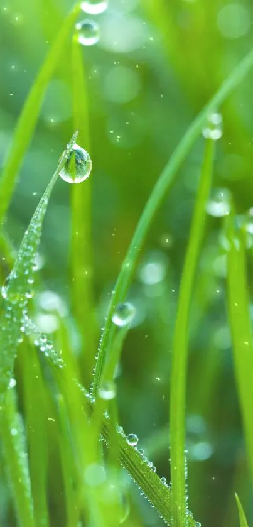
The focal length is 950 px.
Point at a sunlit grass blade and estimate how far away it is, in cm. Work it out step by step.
Position in the image: (83, 222)
Edges: (75, 36), (85, 383)
Apparent size = √((85 - 75)² + (383 - 36)²) = 347 px
True size ≈ 3.2 cm
Depth = focal length × true size / apparent size = 950 × 3.2 / 347 = 8.8 cm
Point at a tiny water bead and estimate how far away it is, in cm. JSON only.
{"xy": [76, 166], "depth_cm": 8.0}
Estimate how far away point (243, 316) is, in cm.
7.4
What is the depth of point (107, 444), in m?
0.07
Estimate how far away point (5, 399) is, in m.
0.07
